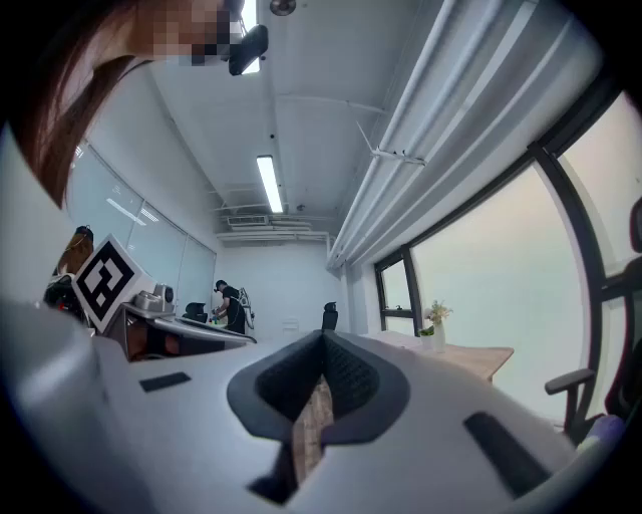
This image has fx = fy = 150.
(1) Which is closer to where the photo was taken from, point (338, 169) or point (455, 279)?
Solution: Going with point (455, 279).
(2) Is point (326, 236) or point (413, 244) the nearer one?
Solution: The closer one is point (413, 244).
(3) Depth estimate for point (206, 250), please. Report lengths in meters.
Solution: 2.88 metres.
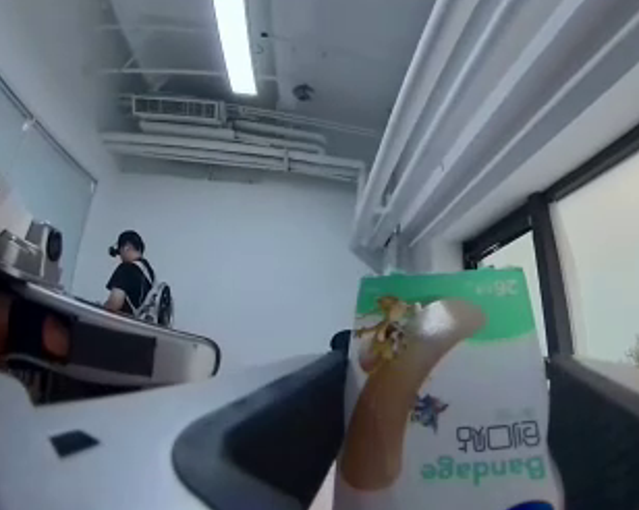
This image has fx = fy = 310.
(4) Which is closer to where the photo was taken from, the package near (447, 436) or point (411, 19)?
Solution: Going with the package near (447, 436).
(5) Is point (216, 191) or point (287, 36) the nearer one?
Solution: The closer one is point (287, 36).
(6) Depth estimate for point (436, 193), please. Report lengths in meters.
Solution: 1.96 metres.
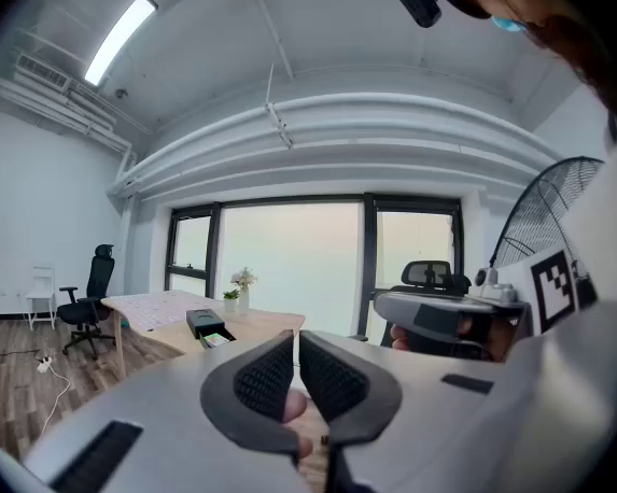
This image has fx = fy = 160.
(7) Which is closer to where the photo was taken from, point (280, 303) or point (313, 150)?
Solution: Going with point (313, 150).
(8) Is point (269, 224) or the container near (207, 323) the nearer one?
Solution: The closer one is the container near (207, 323).
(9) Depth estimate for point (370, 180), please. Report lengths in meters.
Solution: 1.19 metres.
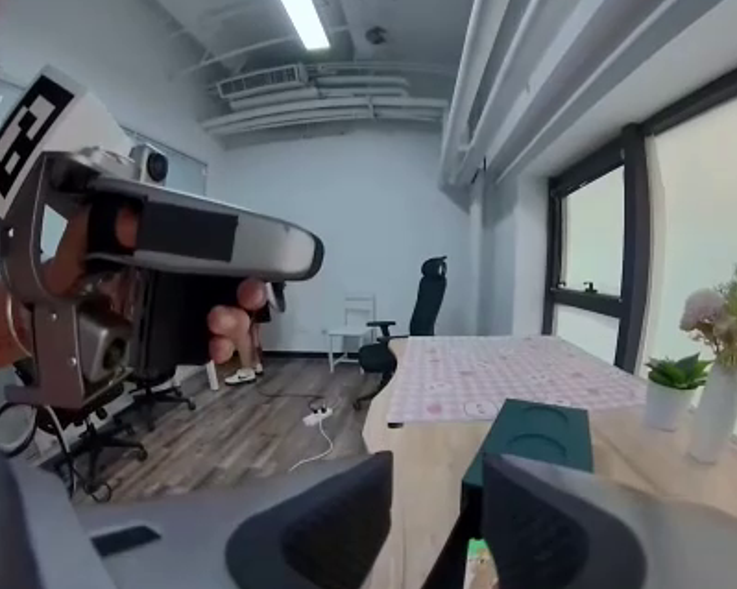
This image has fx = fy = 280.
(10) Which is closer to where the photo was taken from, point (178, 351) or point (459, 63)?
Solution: Going with point (178, 351).
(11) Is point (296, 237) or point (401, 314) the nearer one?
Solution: The closer one is point (296, 237).
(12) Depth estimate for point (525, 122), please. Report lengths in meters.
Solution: 1.43 metres.
